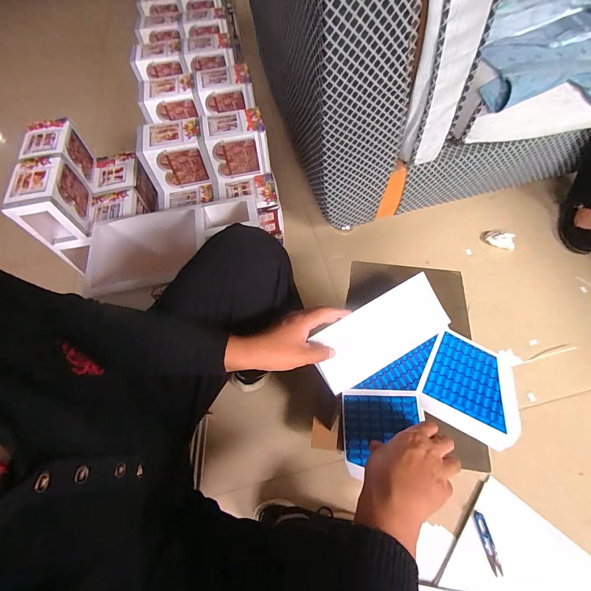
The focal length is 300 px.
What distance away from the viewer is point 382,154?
2.400ft

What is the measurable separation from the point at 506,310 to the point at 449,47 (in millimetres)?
687

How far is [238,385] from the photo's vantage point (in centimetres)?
76.3

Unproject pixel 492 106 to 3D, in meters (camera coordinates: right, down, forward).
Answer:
(0.447, -0.428, 0.689)

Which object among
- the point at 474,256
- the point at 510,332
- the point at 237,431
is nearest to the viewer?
the point at 237,431

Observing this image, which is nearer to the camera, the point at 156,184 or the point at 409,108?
the point at 409,108

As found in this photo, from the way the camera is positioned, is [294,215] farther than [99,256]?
Yes

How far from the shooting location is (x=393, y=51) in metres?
0.537

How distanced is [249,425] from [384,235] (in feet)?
2.359

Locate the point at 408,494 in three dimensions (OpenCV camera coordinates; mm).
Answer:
(109, 193, 294)

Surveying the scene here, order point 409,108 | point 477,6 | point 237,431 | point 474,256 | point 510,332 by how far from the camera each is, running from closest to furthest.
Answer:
point 477,6 < point 409,108 < point 237,431 < point 510,332 < point 474,256

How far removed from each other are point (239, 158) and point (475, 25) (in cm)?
52.9

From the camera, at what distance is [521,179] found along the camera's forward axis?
94.9cm

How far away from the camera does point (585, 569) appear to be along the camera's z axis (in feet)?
1.984

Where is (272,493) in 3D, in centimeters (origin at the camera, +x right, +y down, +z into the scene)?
(-5.3, 45.1, 69.0)

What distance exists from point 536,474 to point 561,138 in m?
0.868

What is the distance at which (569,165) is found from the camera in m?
0.937

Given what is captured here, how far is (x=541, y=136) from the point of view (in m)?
0.812

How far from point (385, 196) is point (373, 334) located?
0.536 metres

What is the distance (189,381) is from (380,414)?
0.283m

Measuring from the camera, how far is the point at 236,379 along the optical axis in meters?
0.757

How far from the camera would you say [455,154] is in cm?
80.6

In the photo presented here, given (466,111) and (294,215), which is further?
(294,215)
